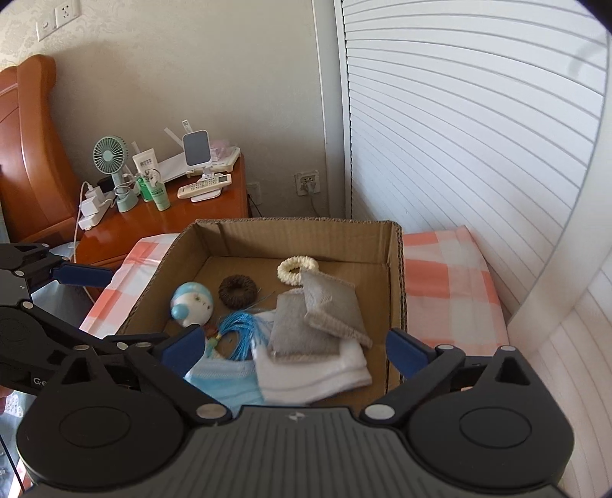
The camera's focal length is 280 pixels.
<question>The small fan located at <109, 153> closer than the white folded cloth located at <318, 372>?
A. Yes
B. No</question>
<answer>B. No</answer>
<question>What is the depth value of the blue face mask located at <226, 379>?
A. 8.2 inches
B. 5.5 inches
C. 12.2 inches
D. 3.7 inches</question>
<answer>A. 8.2 inches</answer>
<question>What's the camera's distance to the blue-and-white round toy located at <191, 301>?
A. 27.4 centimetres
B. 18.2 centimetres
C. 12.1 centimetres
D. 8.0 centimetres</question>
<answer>A. 27.4 centimetres</answer>
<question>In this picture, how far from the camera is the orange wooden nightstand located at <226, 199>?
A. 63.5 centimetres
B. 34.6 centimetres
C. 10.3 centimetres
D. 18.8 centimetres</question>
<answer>A. 63.5 centimetres</answer>
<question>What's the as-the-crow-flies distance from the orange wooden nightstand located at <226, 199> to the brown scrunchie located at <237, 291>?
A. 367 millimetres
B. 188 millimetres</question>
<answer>A. 367 millimetres</answer>
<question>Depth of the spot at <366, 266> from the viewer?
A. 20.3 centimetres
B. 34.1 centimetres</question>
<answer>B. 34.1 centimetres</answer>
